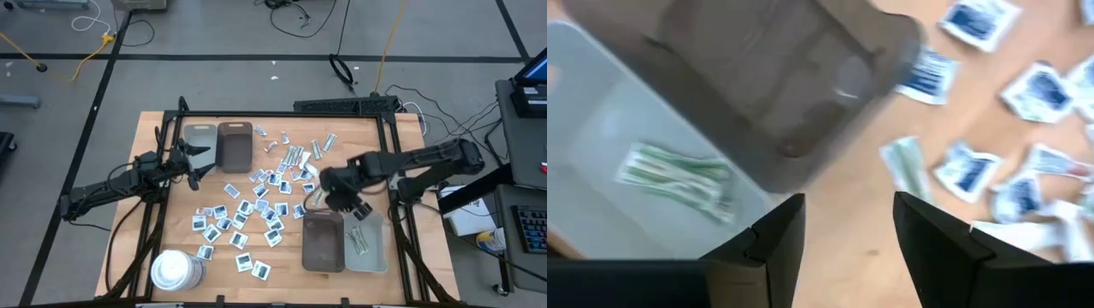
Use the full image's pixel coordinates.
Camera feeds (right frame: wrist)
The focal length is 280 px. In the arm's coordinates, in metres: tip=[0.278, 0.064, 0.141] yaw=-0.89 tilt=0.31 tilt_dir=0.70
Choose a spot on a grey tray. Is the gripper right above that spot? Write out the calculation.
Grey tray: pixel (589, 103)
Going straight down, the gripper lands at: (833, 169)
Offset right in the image ≈ -0.214 m
Offset up in the image ≈ 0.059 m
Image right, in the arm's axes = (cos(yaw), sin(yaw)) = (cos(-0.89), sin(-0.89)) = (0.629, -0.777)
Image up, in the arm's axes = (-sin(yaw), cos(yaw)) = (0.777, 0.629)
Move = offset right × image right + offset up × image up = -0.214 × (0.629, -0.777) + 0.059 × (0.777, 0.629) = (-0.089, 0.203) m
Target = tip + move = (0.278, 0.064) + (-0.089, 0.203) = (0.189, 0.267) m
Distance to move = √((-0.089)² + 0.203²) = 0.222 m
Lined up (within 0.02 m)? 0.222 ≥ 0.02, so no
